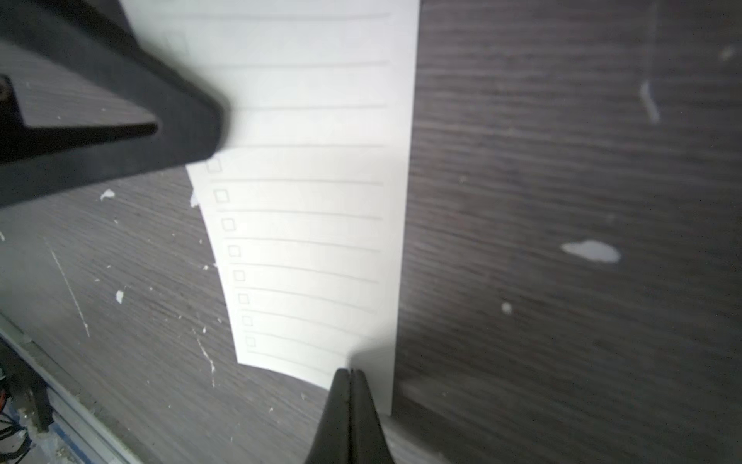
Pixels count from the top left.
The gripper tips — how far from the lined slip seen at [313, 200] in inches?
=> 2.5
